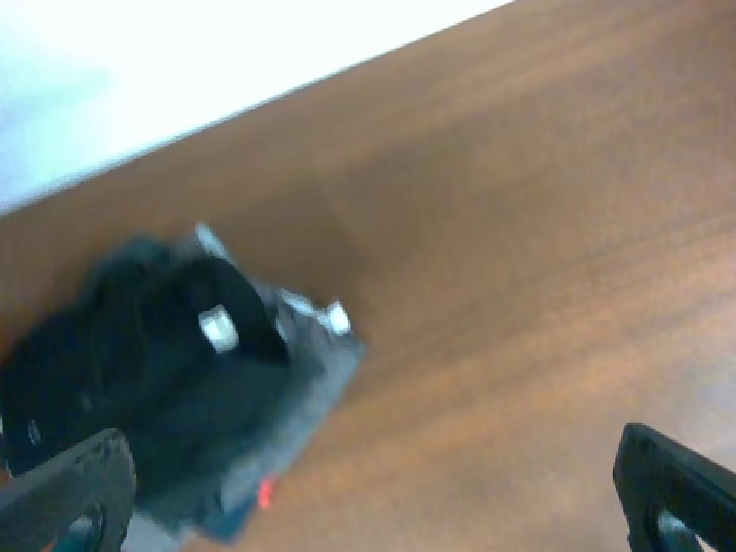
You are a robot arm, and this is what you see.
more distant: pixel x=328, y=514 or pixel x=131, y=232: Pixel x=131, y=232
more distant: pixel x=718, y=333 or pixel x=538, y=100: Pixel x=538, y=100
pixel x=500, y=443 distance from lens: 19 in
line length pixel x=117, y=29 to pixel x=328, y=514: 22 in
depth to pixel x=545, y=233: 22 in
